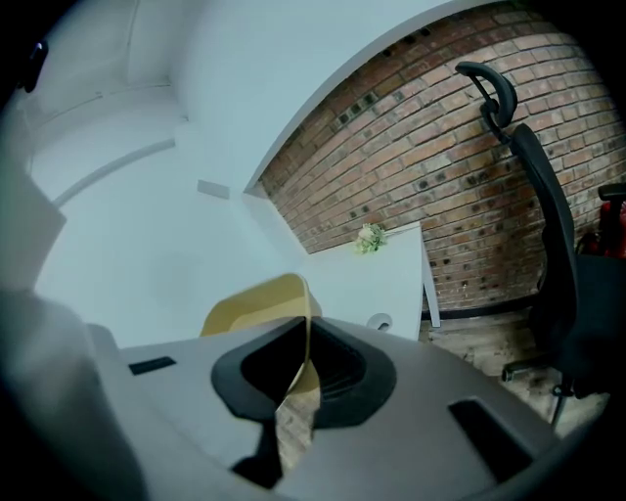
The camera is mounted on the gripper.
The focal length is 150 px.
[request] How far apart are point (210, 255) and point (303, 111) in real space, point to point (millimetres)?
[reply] Close to 966 millimetres.
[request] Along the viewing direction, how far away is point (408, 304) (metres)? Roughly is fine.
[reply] Point (408, 304) sits about 0.31 metres away.
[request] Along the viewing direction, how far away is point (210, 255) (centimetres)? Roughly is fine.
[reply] About 86 centimetres from the camera.
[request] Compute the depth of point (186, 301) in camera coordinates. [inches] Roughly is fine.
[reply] Maybe 28 inches.
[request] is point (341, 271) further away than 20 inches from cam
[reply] Yes.
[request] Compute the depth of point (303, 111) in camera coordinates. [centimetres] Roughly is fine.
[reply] 49 centimetres from the camera.
